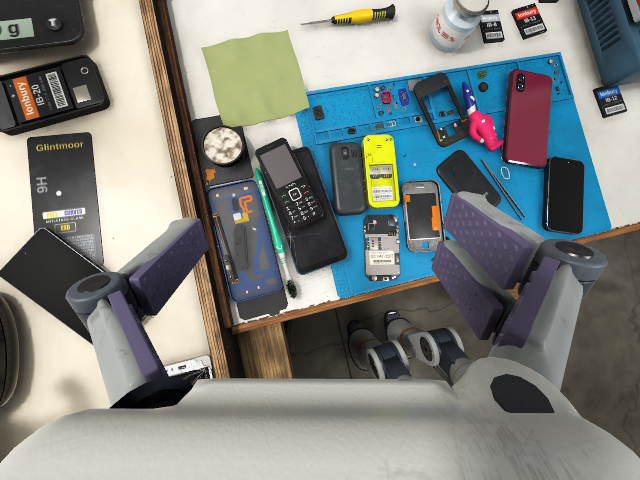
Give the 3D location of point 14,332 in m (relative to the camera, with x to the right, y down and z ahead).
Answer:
(-0.350, 0.106, 0.290)

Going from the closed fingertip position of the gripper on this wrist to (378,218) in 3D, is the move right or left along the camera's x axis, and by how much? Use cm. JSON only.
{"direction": "right", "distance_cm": 8.2}

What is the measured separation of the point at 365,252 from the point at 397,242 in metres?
0.049

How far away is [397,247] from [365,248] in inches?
1.82

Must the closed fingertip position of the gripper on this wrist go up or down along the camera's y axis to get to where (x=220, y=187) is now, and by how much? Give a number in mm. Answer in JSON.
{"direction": "up", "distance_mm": 68}

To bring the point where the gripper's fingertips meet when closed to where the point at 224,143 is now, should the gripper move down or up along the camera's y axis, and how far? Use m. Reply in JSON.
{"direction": "up", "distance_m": 0.125}

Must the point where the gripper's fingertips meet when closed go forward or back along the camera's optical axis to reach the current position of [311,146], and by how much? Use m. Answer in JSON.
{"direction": "forward", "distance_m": 0.231}

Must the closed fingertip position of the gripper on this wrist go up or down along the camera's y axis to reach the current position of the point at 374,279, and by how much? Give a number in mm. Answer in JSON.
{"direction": "down", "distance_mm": 58}

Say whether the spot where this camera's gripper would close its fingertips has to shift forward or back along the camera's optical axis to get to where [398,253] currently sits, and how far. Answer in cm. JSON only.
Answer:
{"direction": "forward", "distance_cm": 23.1}

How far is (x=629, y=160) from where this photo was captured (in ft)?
1.364

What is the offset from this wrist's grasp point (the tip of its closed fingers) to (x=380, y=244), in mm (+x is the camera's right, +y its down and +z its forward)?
(84, 10, 227)

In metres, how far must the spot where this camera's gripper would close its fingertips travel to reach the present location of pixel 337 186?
0.229

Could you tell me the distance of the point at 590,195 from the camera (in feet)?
1.312

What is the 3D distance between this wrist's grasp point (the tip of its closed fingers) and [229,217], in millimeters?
249

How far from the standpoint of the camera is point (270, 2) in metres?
0.376

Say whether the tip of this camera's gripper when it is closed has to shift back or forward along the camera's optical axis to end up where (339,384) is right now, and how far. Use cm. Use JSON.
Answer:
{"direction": "back", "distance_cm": 8.8}

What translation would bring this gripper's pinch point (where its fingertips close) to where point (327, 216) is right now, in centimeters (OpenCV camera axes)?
(0.9, -2.9, 21.6)

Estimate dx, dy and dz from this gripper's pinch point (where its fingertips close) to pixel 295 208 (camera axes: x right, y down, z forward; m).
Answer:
(-0.033, -0.038, 0.201)

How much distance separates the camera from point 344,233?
14.05 inches

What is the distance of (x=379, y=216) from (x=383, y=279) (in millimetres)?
89
